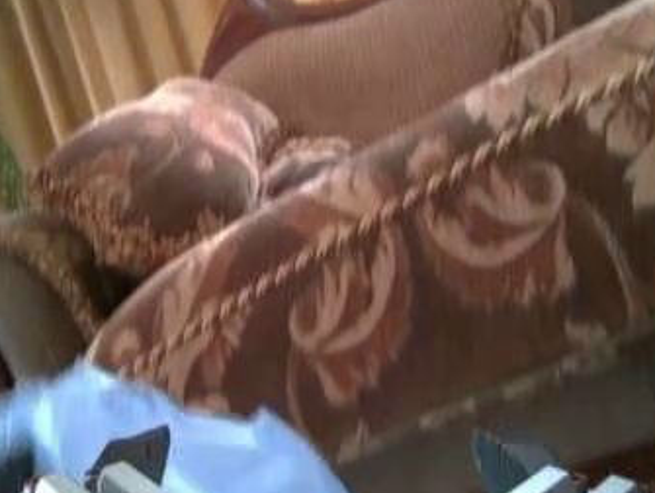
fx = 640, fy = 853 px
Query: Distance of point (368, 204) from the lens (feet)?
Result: About 2.1 feet.
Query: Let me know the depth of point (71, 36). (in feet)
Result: Roughly 7.7 feet from the viewpoint.
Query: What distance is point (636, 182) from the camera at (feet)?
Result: It's roughly 1.9 feet from the lens.
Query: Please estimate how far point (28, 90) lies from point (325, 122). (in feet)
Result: roughly 5.0 feet
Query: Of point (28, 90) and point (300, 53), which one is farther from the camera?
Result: point (28, 90)
